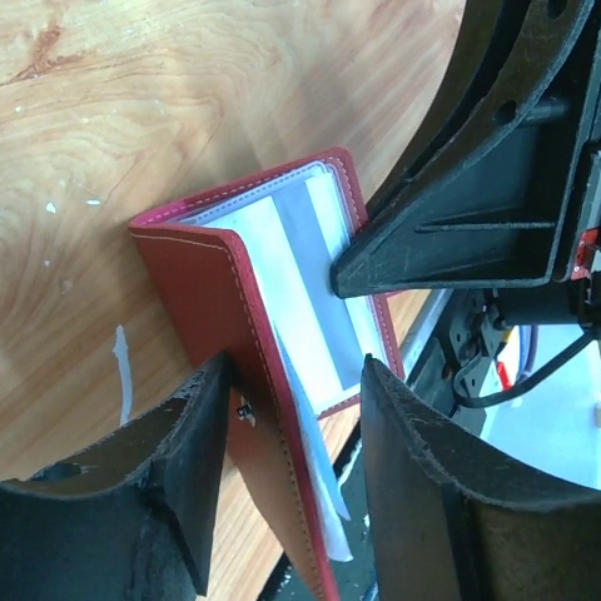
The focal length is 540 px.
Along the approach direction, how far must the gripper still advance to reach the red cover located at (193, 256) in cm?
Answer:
2.2 centimetres.
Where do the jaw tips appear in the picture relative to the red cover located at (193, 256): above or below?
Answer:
Below.
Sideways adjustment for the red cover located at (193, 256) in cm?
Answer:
Left by 2.8 centimetres.
